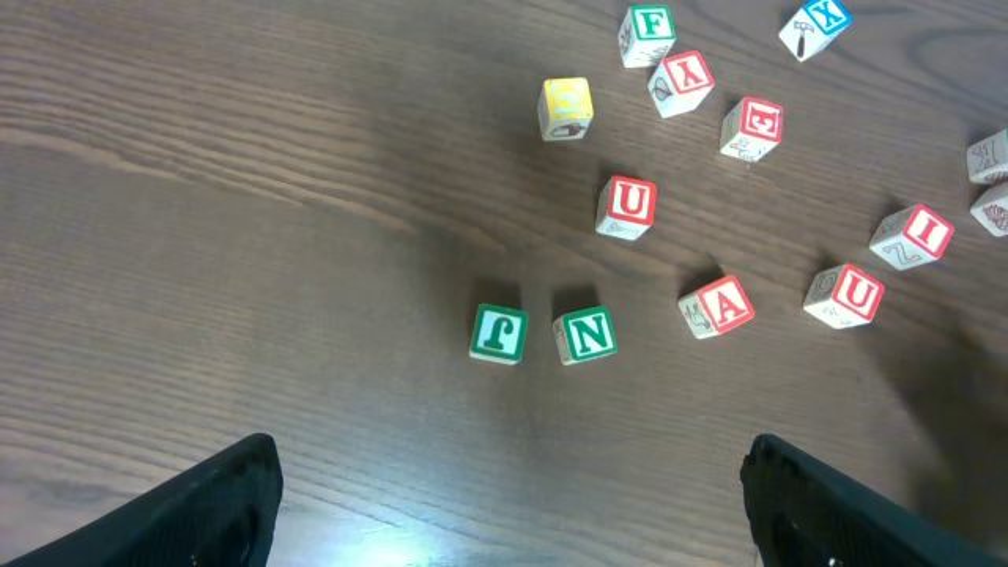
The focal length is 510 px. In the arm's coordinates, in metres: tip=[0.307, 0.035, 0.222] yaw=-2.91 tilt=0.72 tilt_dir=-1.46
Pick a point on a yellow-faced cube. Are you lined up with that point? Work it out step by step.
Yellow-faced cube: pixel (564, 109)
Going straight down, the gripper lands at: (461, 432)
Gap right in the image ≈ 0.061 m
Gap up in the image ≈ 0.212 m
Image right, in the arm's axes = (cos(yaw), sin(yaw)) = (cos(-2.91), sin(-2.91)) = (-0.973, -0.230)
Image up, in the arm's axes = (-sin(yaw), cos(yaw)) = (0.230, -0.973)
Move = gap right * image right + gap up * image up = 0.061 * (-0.973, -0.230) + 0.212 * (0.230, -0.973) = (-0.011, -0.220) m
Goal = tip + move = (0.307, 0.035) + (-0.011, -0.220) = (0.296, -0.185) m
Distance to move = sqrt((-0.011)^2 + (-0.220)^2) = 0.220 m
Lined up (within 0.02 m)? 0.220 >= 0.02, so no
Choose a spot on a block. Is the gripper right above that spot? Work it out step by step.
Block: pixel (911, 238)
Going straight down, the gripper lands at: (461, 432)
Gap right in the image ≈ 0.299 m
Gap up in the image ≈ 0.130 m
Image right, in the arm's axes = (cos(yaw), sin(yaw)) = (cos(-2.91), sin(-2.91)) = (-0.973, -0.230)
Image up, in the arm's axes = (-sin(yaw), cos(yaw)) = (0.230, -0.973)
Move = gap right * image right + gap up * image up = 0.299 * (-0.973, -0.230) + 0.130 * (0.230, -0.973) = (-0.261, -0.195) m
Goal = tip + move = (0.307, 0.035) + (-0.261, -0.195) = (0.046, -0.160) m
Distance to move = sqrt((-0.261)^2 + (-0.195)^2) = 0.326 m
Lined up (within 0.02 m)? 0.326 >= 0.02, so no
